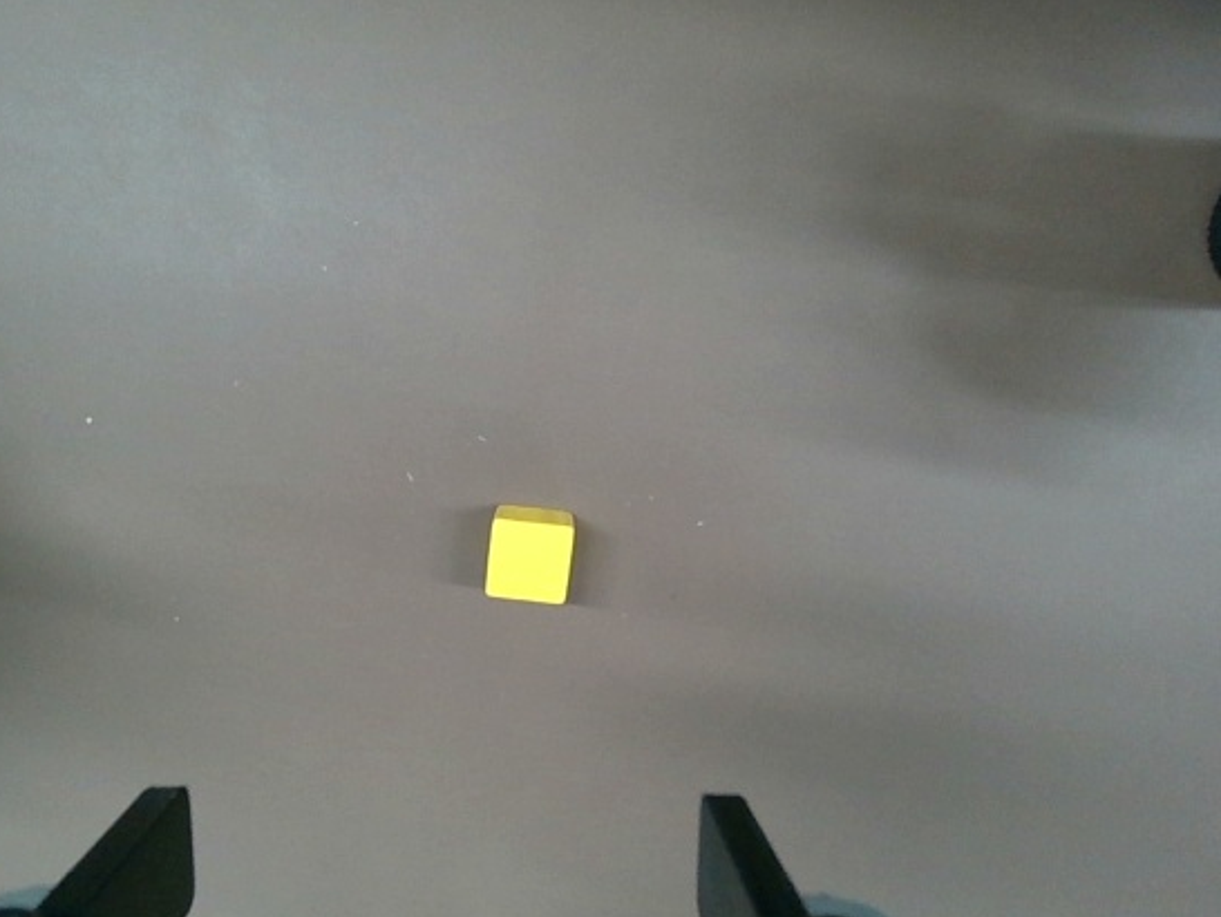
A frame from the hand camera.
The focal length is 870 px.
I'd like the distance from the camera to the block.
approx. 52.7 cm

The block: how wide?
approx. 5.2 cm

